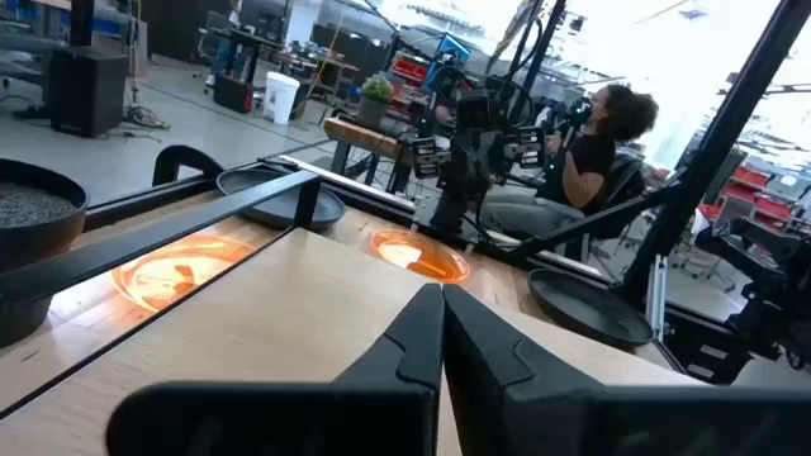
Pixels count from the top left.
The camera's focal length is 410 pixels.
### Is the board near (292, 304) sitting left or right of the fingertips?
Left.

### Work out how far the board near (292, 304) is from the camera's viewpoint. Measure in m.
0.42 m.

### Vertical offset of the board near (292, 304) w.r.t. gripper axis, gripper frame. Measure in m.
Down: 0.16 m.

